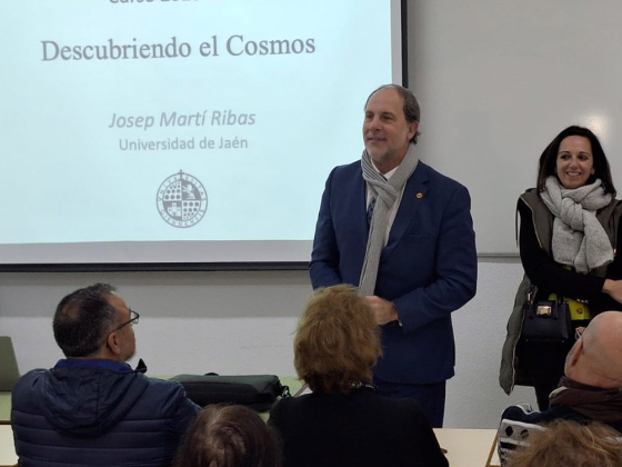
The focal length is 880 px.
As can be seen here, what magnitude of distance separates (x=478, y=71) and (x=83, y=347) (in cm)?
277

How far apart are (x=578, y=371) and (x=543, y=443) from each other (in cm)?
72

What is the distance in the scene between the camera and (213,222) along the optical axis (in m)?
4.67

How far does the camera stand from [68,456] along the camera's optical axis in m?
2.07

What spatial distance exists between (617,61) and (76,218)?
2898 mm

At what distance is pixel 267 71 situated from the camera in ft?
15.0

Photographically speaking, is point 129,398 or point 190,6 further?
point 190,6

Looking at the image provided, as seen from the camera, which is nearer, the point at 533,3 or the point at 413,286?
the point at 413,286

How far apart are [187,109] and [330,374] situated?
292 cm

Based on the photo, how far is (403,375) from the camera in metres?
2.84

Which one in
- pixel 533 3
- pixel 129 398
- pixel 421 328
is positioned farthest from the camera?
pixel 533 3

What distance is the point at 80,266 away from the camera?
479 cm

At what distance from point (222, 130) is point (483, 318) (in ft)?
5.45

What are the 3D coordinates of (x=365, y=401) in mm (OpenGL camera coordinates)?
(124, -379, -1982)

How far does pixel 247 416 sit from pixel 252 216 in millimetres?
3138

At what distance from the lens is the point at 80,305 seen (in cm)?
222

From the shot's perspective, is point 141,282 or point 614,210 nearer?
point 614,210

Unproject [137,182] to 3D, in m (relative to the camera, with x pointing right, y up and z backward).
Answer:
(-0.92, 0.27, -4.73)

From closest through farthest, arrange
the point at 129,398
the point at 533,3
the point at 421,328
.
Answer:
the point at 129,398
the point at 421,328
the point at 533,3

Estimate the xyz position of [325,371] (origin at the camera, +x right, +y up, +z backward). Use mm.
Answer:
(34, -315, -2009)

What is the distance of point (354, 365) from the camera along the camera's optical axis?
2.01 metres

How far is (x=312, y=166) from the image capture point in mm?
4524

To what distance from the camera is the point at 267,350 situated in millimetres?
4704
